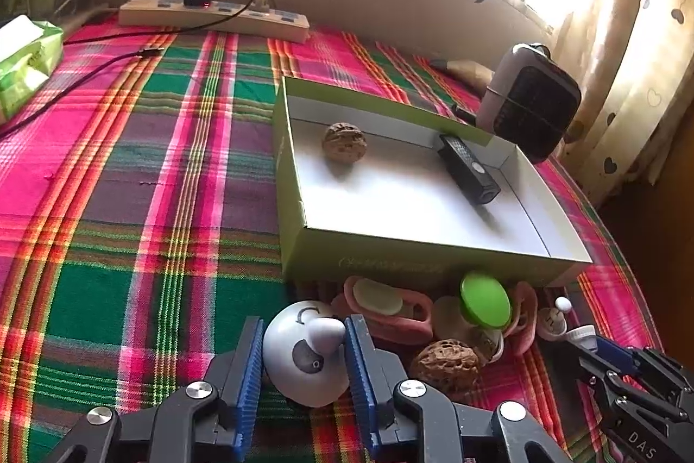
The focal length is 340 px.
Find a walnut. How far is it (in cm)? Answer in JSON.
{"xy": [344, 141], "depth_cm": 20.6}
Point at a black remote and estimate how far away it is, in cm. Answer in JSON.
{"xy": [470, 175], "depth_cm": 23.3}
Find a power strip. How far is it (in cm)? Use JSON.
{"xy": [141, 11], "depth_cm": 31.5}
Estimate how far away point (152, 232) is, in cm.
15.2
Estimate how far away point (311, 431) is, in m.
0.115
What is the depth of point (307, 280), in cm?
15.5
